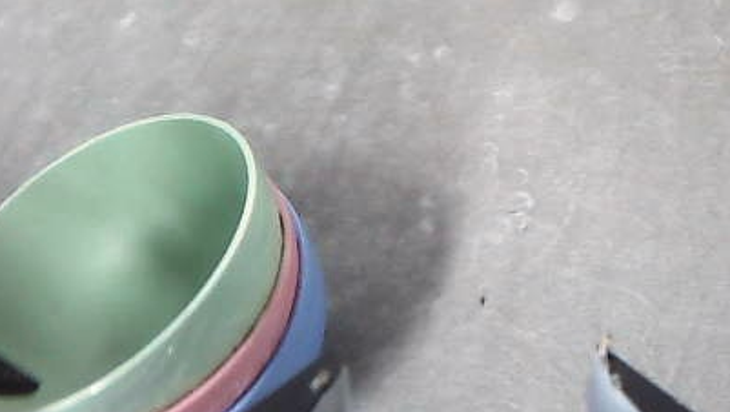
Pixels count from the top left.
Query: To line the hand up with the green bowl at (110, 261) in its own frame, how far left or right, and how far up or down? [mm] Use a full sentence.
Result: It's 172 mm left and 93 mm down in the gripper's frame.
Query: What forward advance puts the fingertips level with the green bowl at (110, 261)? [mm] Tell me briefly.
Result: Approx. 245 mm.
